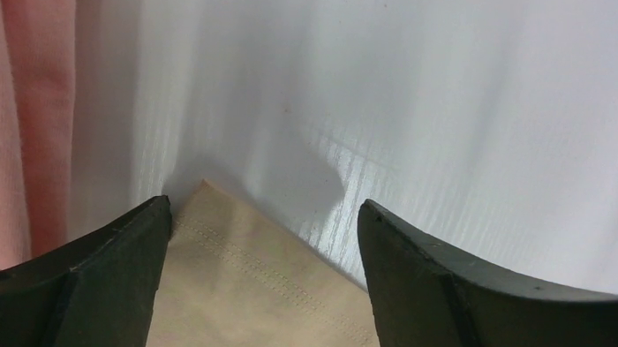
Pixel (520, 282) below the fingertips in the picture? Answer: yes
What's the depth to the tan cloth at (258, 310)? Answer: around 16.9 centimeters
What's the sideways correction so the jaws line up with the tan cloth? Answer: left 0.1 centimeters
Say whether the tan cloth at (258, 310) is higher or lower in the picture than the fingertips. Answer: lower
